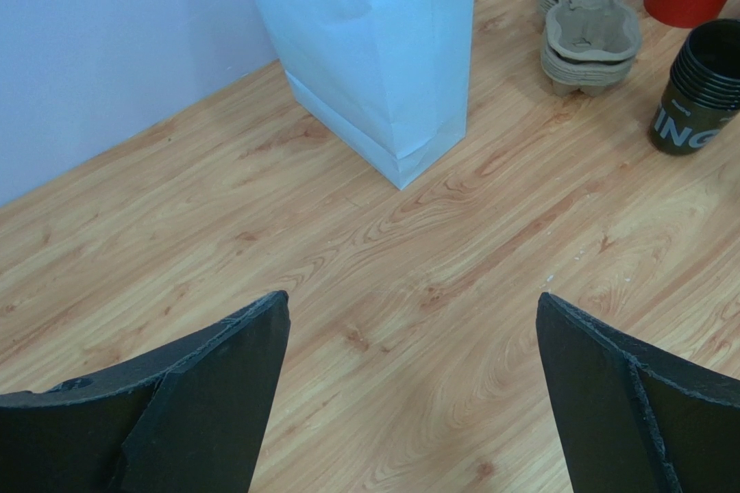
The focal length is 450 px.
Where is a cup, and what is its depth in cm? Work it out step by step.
Position in the image: (728, 64)
Opposite edges: (676, 57), (739, 111)
Apparent span = √((739 − 676)² + (111 − 57)²) = 83 px
Actual span ≈ 8.2 cm
Depth = focal length × actual span ÷ apparent span = 450 × 8.2 ÷ 83 = 44.5 cm
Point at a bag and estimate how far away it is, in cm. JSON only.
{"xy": [375, 53], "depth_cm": 35.7}
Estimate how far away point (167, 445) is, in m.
0.077
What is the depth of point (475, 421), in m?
0.409
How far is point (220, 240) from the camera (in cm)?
51.2
